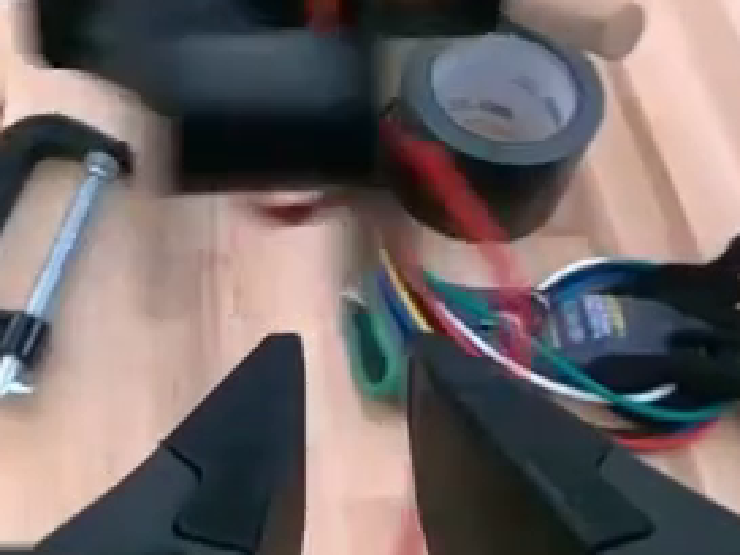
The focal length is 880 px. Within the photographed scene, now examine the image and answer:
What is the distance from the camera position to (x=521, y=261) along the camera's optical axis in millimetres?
503

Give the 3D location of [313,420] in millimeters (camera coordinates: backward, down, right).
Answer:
(-440, 71, -30)

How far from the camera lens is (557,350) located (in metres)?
0.455

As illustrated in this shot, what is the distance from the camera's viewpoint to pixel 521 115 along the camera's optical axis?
46.4 centimetres

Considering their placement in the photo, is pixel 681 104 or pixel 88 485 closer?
pixel 88 485

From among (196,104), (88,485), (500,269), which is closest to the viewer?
(196,104)

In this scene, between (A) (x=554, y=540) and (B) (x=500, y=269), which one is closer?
(A) (x=554, y=540)

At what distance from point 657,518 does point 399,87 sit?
0.419 m

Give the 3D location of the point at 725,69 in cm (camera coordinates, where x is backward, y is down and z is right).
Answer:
(-60.0, -13.8, 23.1)

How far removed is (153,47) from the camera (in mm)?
146

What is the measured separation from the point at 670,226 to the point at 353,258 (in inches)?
7.39

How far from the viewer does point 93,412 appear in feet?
1.401

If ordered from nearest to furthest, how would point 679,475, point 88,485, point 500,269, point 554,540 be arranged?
point 554,540 → point 88,485 → point 679,475 → point 500,269

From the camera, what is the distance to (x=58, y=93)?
525 millimetres

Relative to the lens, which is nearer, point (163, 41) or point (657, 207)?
point (163, 41)

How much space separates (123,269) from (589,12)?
0.892ft

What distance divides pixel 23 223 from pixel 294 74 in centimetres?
38.2

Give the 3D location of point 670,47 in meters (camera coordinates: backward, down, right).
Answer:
(-0.605, -0.155, 0.199)

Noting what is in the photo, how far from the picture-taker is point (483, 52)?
0.486 m

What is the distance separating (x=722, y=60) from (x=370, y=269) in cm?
30.1

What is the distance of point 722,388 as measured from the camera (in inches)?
17.76

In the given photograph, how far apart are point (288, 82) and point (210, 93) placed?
0.013 meters

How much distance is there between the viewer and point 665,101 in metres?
0.580
